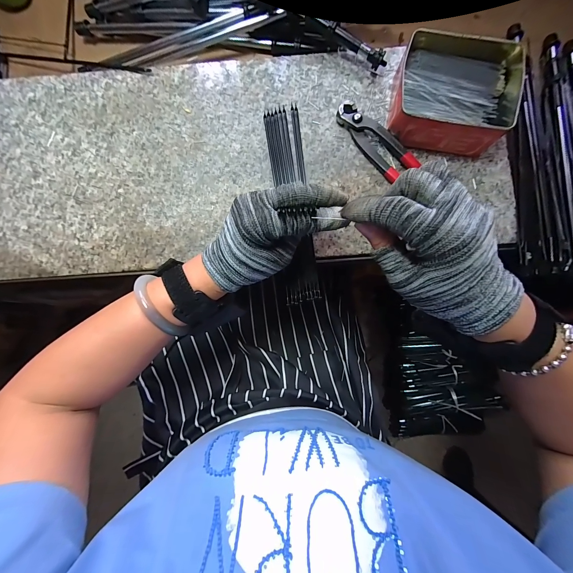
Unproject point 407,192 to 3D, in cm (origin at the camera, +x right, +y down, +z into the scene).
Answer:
(7.8, -6.1, 16.6)

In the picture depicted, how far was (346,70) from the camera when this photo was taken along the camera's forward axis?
321 mm

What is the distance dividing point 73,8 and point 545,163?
648mm

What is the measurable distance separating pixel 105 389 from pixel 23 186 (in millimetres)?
283

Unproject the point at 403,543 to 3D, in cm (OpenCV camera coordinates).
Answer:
(7.9, 17.2, 17.2)

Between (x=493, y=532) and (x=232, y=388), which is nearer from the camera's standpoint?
(x=493, y=532)

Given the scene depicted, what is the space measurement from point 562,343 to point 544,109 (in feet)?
1.052

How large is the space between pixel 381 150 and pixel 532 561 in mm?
374

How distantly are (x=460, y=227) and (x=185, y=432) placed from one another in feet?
1.250

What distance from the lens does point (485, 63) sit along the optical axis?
0.296 meters

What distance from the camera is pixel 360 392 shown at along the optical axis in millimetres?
401

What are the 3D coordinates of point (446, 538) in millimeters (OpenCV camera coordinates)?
(109, 172, 176)

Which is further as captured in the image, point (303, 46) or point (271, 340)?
point (271, 340)

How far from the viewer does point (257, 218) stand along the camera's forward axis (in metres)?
0.196

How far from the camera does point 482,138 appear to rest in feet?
0.920

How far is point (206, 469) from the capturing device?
20.3cm

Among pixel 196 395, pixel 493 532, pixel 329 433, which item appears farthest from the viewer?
pixel 196 395

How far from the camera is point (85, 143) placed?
319 mm

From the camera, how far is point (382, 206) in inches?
6.41

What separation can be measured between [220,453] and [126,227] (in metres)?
0.269

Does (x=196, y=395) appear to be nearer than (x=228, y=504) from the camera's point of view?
No

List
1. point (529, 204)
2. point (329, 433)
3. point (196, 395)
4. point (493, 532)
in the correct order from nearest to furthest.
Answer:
point (493, 532), point (329, 433), point (529, 204), point (196, 395)

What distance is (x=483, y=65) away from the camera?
0.295 metres
